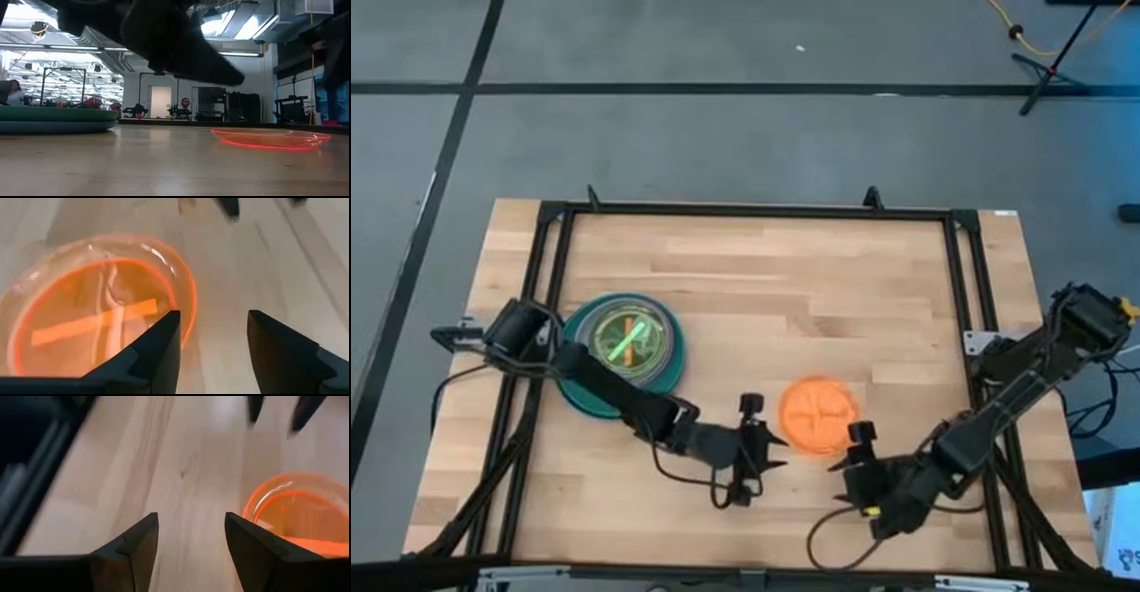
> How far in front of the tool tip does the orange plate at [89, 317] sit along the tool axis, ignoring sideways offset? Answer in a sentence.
Only counting the approach direction, the orange plate at [89, 317] is forward of the fingertip plane by 0.087 meters.
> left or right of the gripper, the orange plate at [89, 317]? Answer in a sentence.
Compared with the jaws, the orange plate at [89, 317] is off to the left.
